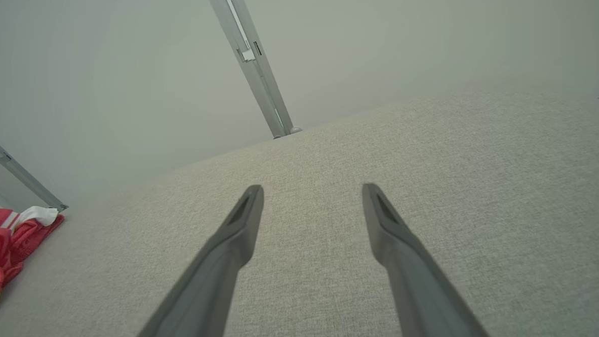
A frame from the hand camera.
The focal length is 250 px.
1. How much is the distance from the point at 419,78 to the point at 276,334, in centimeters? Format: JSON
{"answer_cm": 71.7}
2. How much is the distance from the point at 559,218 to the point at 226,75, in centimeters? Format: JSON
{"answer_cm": 71.8}
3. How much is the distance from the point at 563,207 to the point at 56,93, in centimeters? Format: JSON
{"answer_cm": 113.3}
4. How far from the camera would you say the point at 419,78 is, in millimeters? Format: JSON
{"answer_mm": 683}
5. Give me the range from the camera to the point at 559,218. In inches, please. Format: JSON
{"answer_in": 7.0}
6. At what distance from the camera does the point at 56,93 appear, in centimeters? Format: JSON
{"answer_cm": 74.0}
